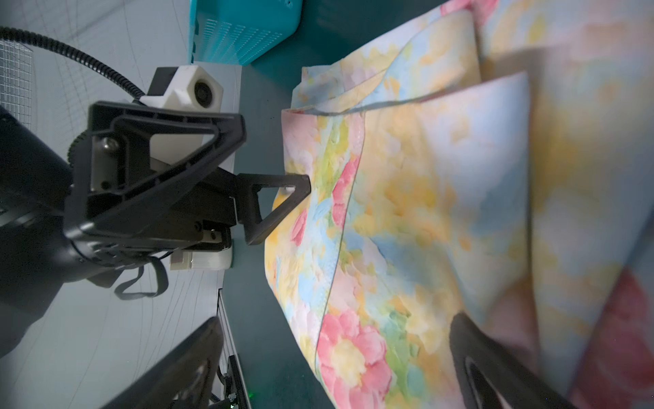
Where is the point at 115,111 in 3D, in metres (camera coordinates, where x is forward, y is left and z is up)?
(0.115, 0.111, 0.042)

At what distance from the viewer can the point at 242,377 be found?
0.379 m

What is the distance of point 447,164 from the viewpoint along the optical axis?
0.306 feet

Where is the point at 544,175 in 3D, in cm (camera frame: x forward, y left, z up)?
(7.6, -7.0, 0.7)

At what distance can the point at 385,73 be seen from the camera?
0.129 meters

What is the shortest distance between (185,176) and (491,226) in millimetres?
138

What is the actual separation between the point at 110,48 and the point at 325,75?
54.1 cm

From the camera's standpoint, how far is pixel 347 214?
0.142 m

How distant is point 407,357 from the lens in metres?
0.108

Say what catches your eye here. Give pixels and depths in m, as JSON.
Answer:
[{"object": "flowered fabric", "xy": [424, 212], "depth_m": 0.106}]

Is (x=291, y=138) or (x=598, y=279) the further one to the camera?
(x=291, y=138)

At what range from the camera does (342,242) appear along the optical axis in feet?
0.470

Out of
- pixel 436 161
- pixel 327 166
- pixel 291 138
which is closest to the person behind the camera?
pixel 436 161

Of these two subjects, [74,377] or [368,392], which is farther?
[74,377]

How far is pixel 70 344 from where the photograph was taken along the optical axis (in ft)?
1.576

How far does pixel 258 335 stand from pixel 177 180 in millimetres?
287

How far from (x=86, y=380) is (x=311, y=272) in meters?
0.706

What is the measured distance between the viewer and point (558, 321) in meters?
0.071
